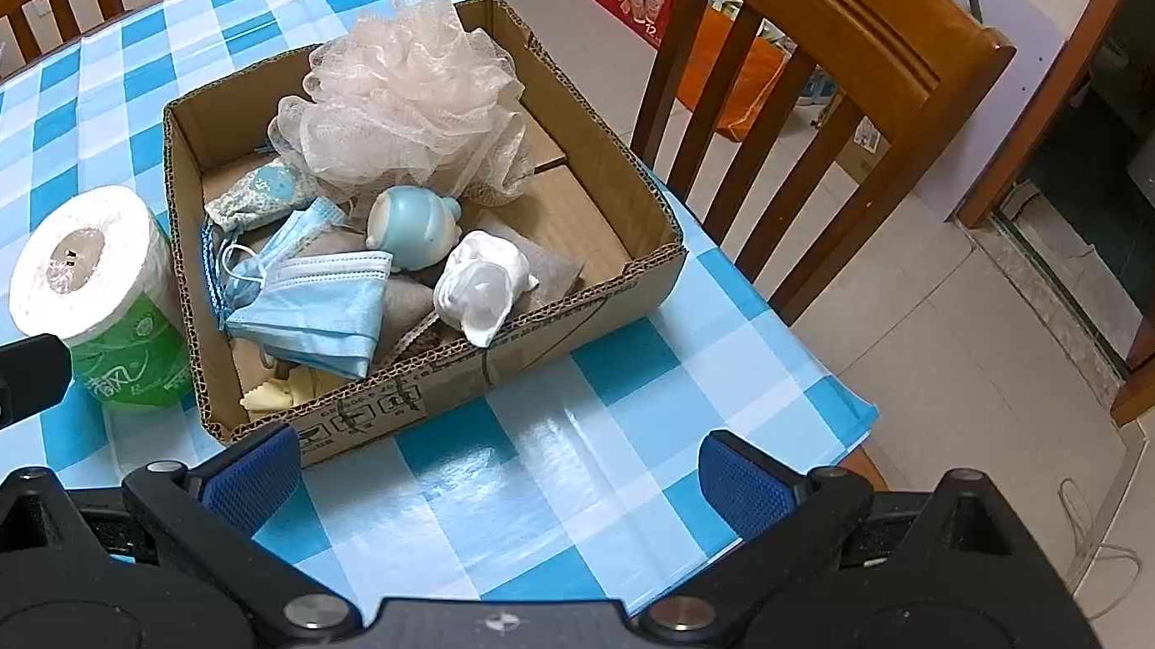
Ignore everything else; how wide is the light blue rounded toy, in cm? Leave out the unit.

4.8

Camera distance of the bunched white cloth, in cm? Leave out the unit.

27.7

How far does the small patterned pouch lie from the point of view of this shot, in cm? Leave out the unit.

36.3

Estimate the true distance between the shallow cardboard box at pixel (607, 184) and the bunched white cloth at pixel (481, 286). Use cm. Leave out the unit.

13.1

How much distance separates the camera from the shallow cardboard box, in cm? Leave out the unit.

36.8

